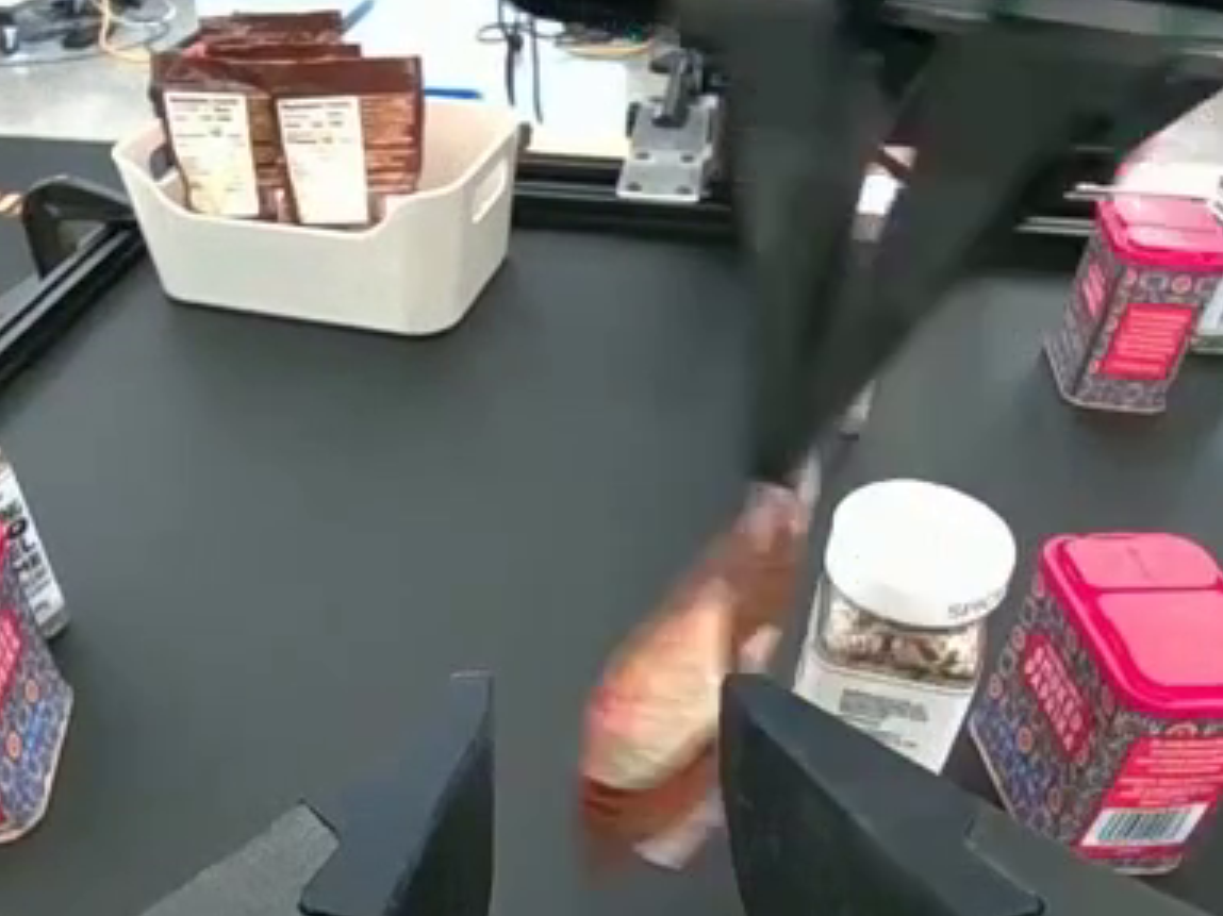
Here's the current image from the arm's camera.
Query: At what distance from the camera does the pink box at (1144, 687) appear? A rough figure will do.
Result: Around 259 mm.
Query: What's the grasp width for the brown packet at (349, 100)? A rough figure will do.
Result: That'd be about 69 mm.
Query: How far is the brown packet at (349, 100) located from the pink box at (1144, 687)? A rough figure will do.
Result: Just about 419 mm.
